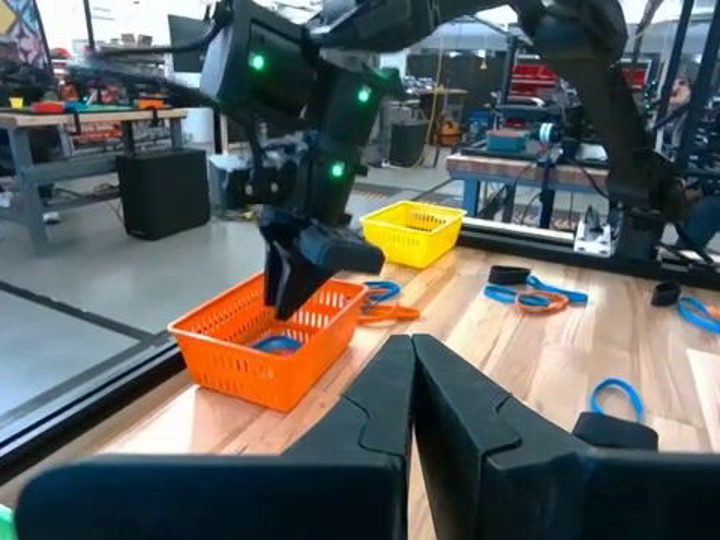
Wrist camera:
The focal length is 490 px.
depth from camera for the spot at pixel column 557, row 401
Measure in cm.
Depth: 39.4 cm.
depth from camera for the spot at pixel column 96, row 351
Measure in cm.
Depth: 207.4 cm.
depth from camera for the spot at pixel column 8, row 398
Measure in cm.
Depth: 175.0 cm.
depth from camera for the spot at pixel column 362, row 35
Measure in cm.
Depth: 33.2 cm.
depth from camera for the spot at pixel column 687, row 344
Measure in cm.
Depth: 49.2 cm.
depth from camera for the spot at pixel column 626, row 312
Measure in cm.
Depth: 55.9 cm.
